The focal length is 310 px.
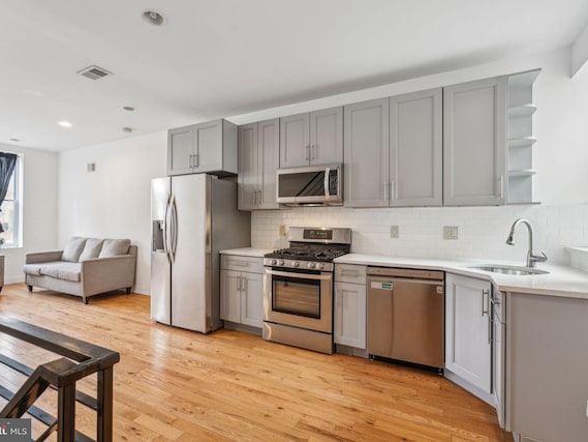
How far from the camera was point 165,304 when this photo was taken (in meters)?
3.74

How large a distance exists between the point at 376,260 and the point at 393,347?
0.76 metres

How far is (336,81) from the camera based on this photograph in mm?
3250

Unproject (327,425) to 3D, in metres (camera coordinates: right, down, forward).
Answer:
(0.21, 1.29, 1.95)

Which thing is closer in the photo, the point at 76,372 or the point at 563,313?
the point at 76,372

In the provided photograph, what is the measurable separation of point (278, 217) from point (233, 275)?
0.92 m

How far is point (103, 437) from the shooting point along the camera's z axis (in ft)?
3.01

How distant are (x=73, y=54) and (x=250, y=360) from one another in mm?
3168

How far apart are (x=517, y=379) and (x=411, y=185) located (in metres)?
1.67

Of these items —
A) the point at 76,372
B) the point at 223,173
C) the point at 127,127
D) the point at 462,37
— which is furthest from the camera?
the point at 127,127

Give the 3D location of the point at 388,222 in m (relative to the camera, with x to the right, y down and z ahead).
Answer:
(1.00, 0.01, 3.30)

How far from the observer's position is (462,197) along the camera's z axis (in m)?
2.70

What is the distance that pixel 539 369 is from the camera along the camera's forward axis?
1752 millimetres

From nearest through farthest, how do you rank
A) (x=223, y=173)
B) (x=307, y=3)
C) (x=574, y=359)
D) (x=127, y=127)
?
(x=574, y=359) → (x=307, y=3) → (x=223, y=173) → (x=127, y=127)

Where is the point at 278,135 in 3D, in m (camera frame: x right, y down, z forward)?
(-0.18, -0.99, 3.55)

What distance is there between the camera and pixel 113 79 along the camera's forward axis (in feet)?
10.5

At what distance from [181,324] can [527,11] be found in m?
4.26

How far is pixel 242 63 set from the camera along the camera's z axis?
9.50ft

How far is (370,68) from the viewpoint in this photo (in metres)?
2.99

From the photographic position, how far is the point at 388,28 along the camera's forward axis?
7.81 ft

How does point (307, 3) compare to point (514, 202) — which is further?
point (514, 202)

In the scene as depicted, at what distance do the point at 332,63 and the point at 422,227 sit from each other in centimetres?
182
